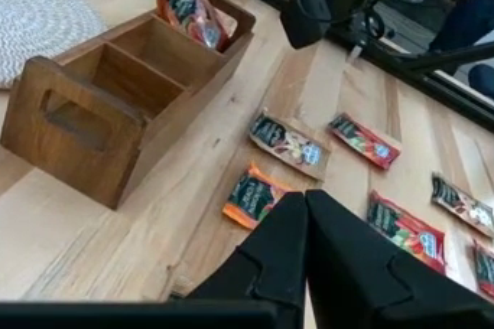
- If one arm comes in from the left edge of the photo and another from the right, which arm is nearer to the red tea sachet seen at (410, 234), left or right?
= right
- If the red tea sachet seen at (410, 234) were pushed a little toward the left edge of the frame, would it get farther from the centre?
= no
